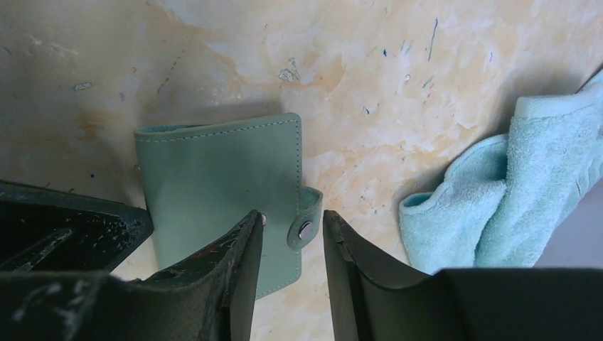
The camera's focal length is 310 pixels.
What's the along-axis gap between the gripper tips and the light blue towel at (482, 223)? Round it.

Around 6 cm forward.

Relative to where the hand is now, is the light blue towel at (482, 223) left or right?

Right.

